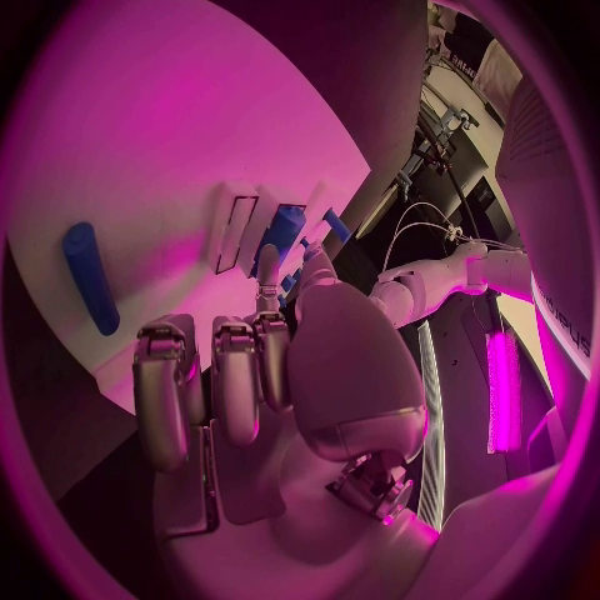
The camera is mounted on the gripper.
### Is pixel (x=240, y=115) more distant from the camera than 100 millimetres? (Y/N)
N

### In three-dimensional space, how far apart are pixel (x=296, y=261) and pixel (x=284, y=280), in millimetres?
33 millimetres

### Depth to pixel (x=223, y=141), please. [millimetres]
65 millimetres

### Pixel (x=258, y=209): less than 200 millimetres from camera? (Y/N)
Y

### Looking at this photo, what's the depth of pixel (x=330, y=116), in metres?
0.101 metres

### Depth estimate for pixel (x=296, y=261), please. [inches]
11.1 inches

